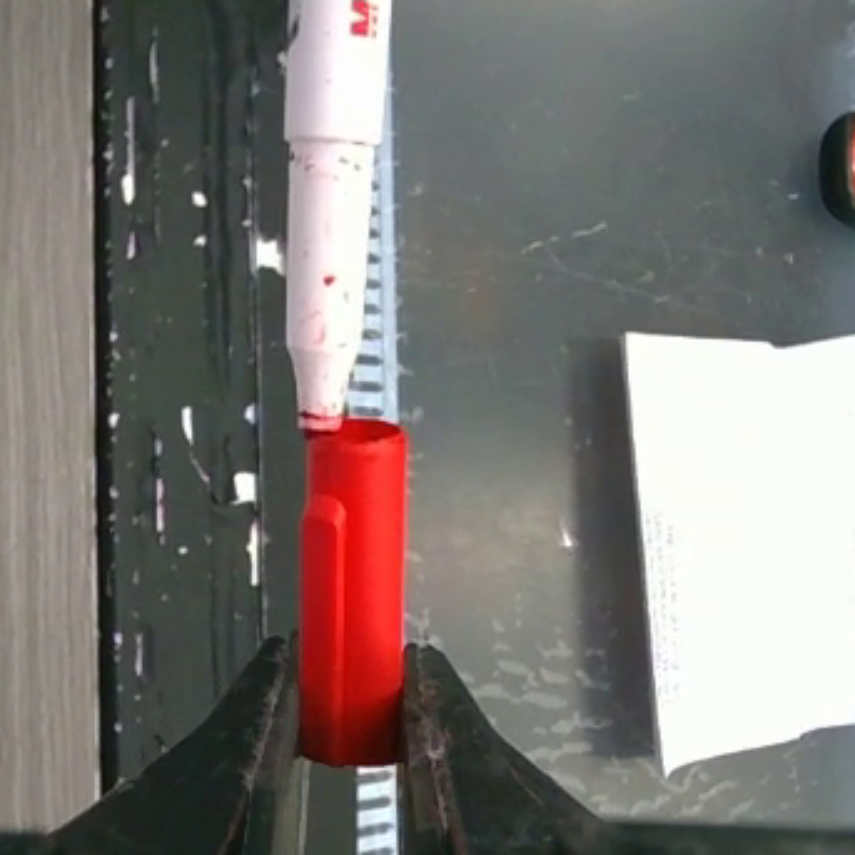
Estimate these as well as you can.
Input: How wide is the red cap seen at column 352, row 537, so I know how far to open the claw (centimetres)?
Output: 1 cm
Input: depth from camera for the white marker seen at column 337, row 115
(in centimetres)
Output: 10 cm
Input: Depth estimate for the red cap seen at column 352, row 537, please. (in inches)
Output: 5 in
